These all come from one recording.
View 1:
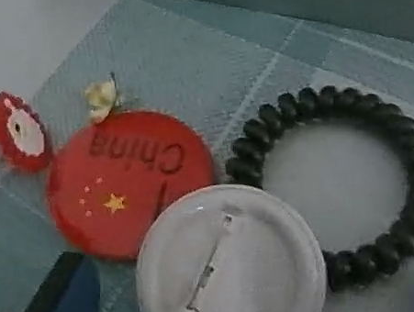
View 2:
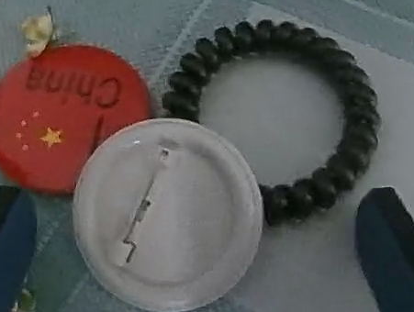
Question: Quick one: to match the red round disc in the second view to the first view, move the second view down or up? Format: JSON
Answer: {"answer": "down"}

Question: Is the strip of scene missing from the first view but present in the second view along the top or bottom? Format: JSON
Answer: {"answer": "bottom"}

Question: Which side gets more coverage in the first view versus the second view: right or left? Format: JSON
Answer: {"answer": "left"}

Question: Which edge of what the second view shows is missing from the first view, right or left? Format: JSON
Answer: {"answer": "right"}

